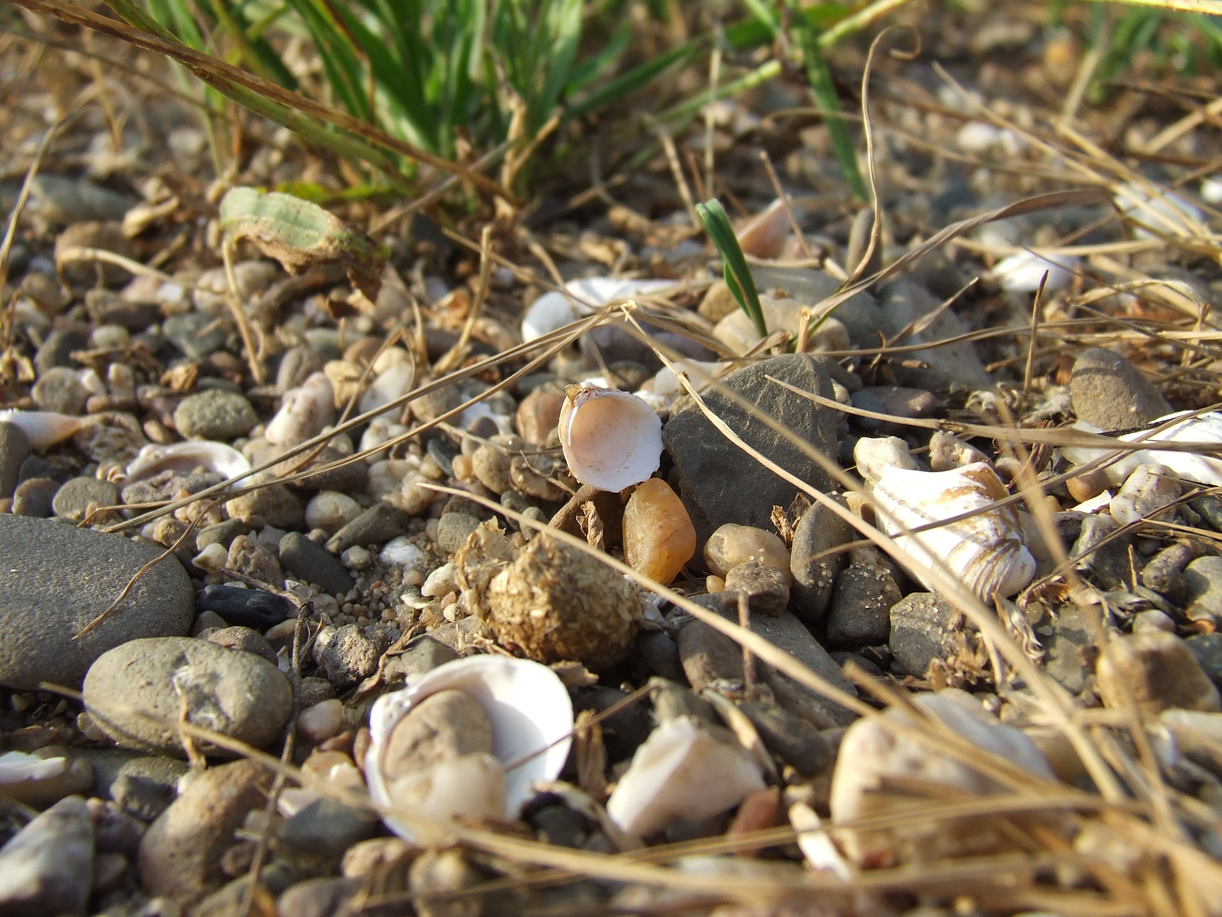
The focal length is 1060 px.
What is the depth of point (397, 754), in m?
0.114
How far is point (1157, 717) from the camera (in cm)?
11.4
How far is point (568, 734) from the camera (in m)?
0.116
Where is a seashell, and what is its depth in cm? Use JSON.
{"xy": [511, 719], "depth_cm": 12.1}
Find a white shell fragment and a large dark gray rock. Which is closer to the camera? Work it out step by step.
White shell fragment: pixel (924, 767), depth ≈ 10.0 cm
Large dark gray rock: pixel (731, 466), depth ≈ 14.6 cm
Comparison: 10.0 < 14.6
Answer: white shell fragment
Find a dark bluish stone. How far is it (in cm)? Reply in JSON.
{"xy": [243, 606], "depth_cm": 14.1}
